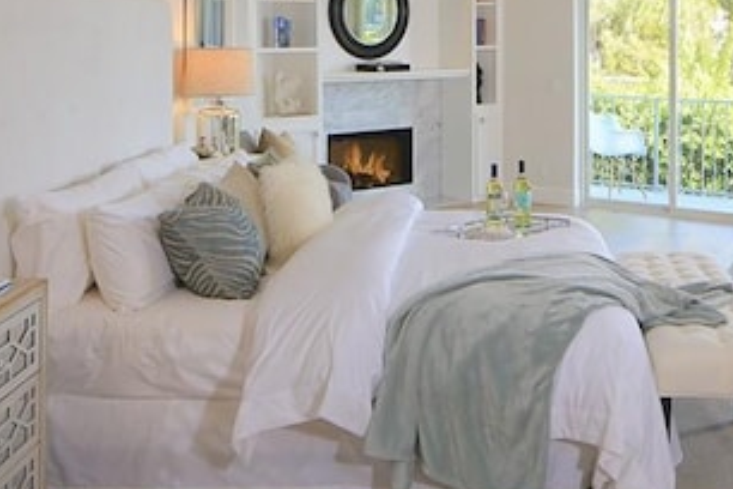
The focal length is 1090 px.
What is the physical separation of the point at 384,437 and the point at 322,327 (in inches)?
14.7

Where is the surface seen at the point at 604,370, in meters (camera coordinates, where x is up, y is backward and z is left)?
(-0.36, -3.11, -0.69)

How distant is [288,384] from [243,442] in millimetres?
209

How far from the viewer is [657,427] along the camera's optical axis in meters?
3.09

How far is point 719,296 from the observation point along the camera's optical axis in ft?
12.3

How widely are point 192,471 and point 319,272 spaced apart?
0.71 m

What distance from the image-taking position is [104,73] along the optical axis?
4658 millimetres

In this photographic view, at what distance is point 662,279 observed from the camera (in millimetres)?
4124

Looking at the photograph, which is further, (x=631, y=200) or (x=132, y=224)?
(x=631, y=200)

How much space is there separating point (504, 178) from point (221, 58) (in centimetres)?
420

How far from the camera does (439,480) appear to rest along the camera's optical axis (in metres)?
3.21

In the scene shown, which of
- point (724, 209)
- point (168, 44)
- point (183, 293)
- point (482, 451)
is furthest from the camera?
point (724, 209)

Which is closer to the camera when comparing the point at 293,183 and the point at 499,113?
the point at 293,183

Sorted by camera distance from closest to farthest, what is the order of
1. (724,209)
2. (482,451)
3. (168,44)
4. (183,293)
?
(482,451)
(183,293)
(168,44)
(724,209)

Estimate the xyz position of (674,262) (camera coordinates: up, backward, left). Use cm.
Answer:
(-8, -437, -126)

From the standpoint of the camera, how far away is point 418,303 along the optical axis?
336 cm

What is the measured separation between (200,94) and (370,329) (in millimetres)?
3137

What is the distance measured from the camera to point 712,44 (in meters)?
8.70

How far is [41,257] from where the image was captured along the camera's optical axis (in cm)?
372

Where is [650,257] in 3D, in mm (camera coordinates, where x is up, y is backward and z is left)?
(-57, -4505, -1194)

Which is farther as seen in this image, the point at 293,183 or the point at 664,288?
the point at 293,183

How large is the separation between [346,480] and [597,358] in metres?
0.86

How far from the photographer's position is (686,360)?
3.14m
